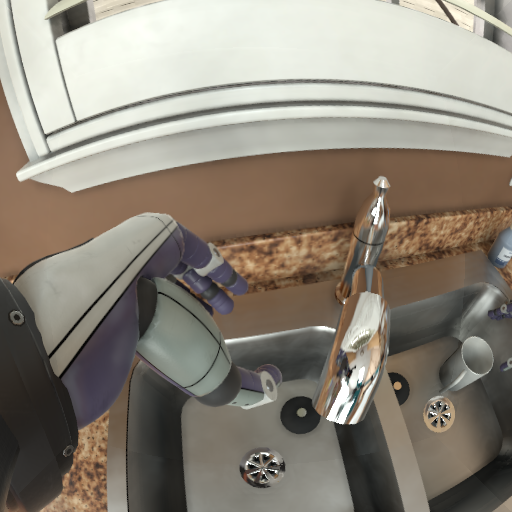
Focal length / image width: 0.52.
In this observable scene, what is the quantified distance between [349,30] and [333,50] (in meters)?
0.031

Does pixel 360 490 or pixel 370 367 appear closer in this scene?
pixel 370 367

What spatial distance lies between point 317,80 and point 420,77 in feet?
0.438

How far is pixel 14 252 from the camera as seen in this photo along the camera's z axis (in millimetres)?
369

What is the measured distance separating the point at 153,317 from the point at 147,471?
1.303ft

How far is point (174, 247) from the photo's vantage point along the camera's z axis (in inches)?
4.31

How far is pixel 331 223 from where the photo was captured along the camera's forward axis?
0.435m

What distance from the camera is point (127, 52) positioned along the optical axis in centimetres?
18.6

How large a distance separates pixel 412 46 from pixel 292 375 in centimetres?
58.3

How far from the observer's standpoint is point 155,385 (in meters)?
0.413

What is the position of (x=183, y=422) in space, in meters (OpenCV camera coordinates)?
(-0.146, 0.336, 0.451)

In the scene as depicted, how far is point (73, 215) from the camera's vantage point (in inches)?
13.71

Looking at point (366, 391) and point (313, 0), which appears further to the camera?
point (313, 0)

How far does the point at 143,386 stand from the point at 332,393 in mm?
344

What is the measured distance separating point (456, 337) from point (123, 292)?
730 mm

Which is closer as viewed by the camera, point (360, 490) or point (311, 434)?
point (360, 490)

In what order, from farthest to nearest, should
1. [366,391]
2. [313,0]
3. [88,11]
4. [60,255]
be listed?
[88,11] > [313,0] > [366,391] > [60,255]

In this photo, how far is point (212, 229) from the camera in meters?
0.411

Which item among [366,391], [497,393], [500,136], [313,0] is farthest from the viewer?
[497,393]

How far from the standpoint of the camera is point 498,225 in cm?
47.7

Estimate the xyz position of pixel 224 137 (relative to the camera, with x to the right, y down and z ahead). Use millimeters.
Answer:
(-37, -138, 288)

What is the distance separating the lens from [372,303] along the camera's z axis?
191 mm

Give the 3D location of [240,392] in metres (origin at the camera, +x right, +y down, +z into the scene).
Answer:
(-0.006, 0.057, 0.101)
